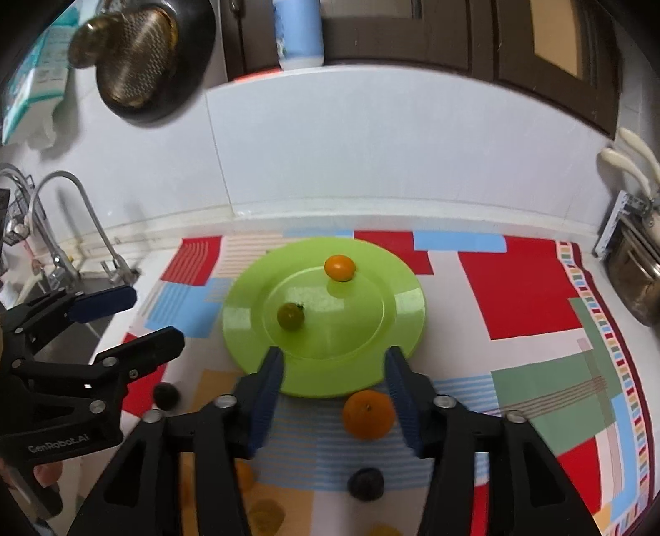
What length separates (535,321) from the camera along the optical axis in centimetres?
23.7

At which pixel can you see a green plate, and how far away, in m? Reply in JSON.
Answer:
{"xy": [405, 305], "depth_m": 0.257}

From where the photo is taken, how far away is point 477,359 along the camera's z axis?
0.216m

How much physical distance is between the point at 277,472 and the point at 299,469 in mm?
18

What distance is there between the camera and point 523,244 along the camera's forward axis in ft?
1.076

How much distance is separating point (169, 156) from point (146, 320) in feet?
0.802

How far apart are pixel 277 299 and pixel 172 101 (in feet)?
1.000

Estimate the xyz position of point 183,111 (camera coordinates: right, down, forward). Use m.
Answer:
(-0.204, -0.223, 0.266)

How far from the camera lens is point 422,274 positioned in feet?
1.027

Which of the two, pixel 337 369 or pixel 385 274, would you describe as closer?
pixel 337 369

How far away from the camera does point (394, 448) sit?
6.43 inches

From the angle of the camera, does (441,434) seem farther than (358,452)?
No

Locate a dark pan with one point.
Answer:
[142, 59]

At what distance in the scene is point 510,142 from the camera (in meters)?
0.261

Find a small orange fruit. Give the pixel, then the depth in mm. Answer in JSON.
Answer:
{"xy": [339, 268], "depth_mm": 295}

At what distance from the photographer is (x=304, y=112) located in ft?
0.905

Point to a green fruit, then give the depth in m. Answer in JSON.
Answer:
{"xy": [289, 316], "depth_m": 0.248}

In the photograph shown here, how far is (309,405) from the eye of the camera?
199mm

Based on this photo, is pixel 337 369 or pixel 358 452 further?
pixel 337 369

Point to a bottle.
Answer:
(298, 29)

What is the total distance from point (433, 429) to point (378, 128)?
0.316m

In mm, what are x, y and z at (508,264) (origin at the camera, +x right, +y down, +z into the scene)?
(260, -9, 310)
